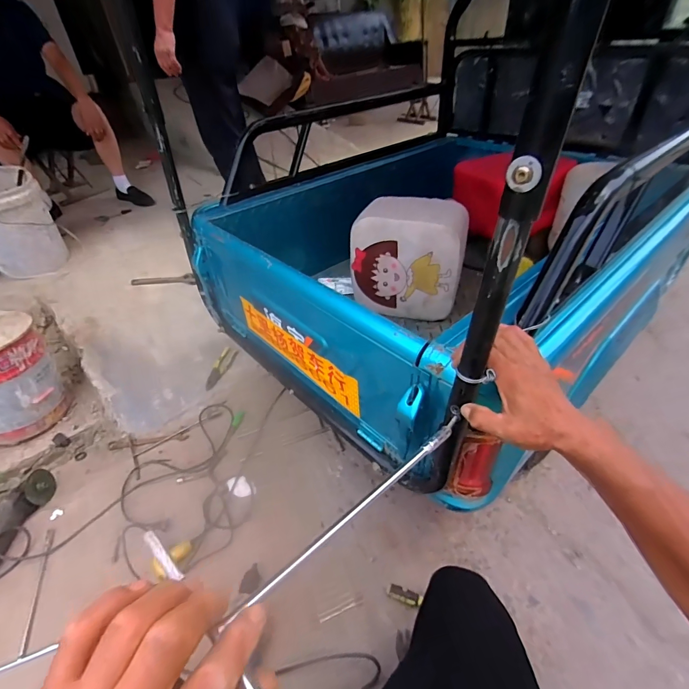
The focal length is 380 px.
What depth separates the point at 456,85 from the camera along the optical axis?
1.335m

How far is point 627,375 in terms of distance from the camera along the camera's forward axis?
127.4 cm

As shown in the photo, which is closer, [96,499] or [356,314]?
[356,314]

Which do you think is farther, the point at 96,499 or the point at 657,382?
the point at 657,382

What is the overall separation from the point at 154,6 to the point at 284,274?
1438 millimetres

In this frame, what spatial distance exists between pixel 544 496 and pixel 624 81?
1.111 meters

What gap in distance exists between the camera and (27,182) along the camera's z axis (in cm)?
158.5

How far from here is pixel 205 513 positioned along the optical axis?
40.40 inches

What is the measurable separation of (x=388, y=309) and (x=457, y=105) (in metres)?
0.903

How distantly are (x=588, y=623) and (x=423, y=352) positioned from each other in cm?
75.4

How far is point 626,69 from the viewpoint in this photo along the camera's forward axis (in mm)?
975

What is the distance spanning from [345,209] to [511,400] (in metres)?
0.967

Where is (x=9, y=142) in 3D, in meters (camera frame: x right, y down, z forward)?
(-1.567, -0.944, 1.756)

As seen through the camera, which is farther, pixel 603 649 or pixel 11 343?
pixel 11 343

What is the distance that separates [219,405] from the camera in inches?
52.96

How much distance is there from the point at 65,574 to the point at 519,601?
3.522 feet

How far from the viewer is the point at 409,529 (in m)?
0.952

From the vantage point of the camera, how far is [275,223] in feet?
3.289

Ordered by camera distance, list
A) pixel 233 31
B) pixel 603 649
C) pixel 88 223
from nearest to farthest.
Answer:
pixel 603 649, pixel 233 31, pixel 88 223

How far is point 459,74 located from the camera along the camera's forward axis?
1.307 m

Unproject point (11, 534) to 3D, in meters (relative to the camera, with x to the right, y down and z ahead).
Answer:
(-0.878, 0.501, 0.991)

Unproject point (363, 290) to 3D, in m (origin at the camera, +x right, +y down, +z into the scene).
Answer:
(0.050, -0.142, 0.988)

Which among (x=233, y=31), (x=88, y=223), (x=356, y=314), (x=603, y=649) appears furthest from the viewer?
(x=88, y=223)
